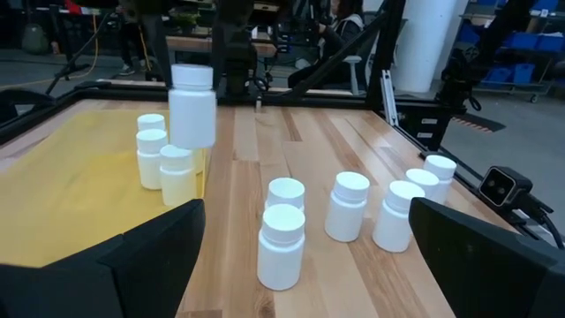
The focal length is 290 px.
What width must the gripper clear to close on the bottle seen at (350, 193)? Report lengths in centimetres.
About 3.7 centimetres.
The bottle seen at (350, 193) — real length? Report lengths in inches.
Estimated 3.1 inches.
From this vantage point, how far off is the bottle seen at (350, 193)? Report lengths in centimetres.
About 29.1 centimetres.
